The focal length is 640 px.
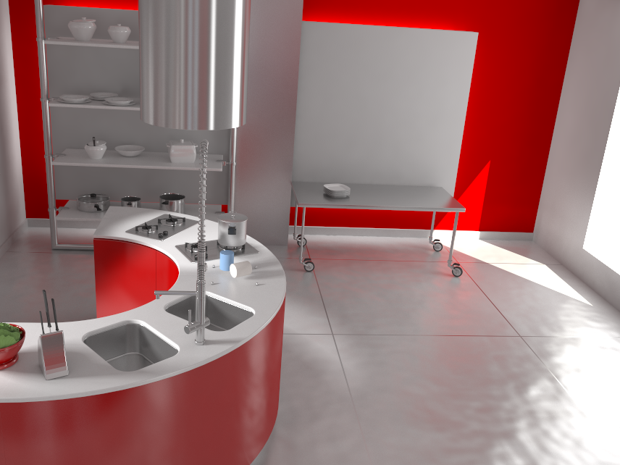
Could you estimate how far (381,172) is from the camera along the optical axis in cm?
652

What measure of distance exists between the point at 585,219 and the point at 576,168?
540 mm

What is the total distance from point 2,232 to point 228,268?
3.25 metres

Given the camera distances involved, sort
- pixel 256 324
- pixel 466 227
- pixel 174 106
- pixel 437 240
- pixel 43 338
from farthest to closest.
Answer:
pixel 466 227
pixel 437 240
pixel 174 106
pixel 256 324
pixel 43 338

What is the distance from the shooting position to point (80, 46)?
5.77 m

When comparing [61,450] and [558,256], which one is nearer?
[61,450]

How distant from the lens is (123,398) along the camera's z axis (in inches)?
102

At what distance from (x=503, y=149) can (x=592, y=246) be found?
1364 millimetres

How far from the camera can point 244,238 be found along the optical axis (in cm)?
401

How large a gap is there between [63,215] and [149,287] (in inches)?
82.3

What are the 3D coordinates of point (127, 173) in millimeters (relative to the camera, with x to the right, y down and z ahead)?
(-1784, -576, 6220)

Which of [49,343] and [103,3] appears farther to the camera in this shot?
[103,3]

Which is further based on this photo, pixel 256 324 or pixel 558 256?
pixel 558 256

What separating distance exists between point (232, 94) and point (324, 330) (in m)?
2.08

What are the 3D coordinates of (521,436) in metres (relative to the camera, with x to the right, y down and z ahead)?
(1.28, 1.23, 3.91)

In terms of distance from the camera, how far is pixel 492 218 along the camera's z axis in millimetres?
7165

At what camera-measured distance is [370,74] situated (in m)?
6.16

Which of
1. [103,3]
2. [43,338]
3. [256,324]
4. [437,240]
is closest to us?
[43,338]

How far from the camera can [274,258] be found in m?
3.96

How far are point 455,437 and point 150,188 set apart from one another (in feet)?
12.6

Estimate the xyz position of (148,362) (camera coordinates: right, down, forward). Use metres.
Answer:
(-0.78, 0.63, 3.09)

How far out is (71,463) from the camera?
2605 millimetres

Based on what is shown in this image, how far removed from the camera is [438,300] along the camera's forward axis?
5621mm
